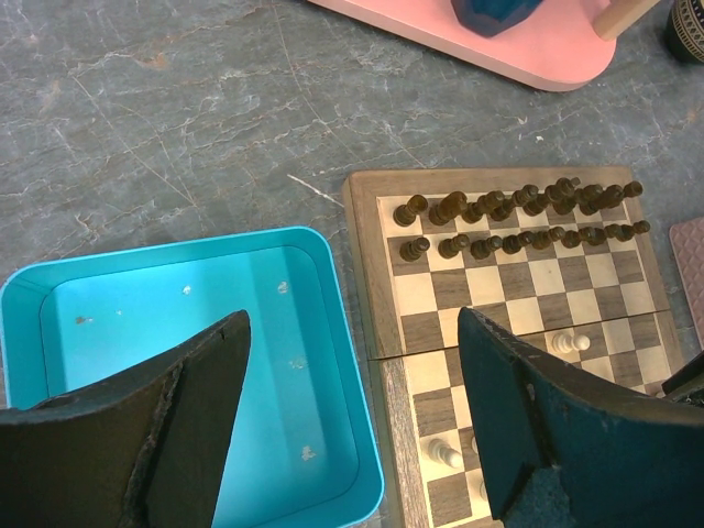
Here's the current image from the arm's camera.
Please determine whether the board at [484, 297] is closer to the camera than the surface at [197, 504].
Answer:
no
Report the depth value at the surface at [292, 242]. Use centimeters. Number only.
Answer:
31.2
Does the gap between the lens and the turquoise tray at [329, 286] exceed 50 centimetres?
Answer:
no
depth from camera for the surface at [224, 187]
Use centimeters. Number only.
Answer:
32.5
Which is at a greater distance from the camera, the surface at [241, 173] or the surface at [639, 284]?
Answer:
surface at [639, 284]
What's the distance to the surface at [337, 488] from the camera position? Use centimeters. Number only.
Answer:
29.9
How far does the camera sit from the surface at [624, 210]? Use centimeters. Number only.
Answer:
40.4
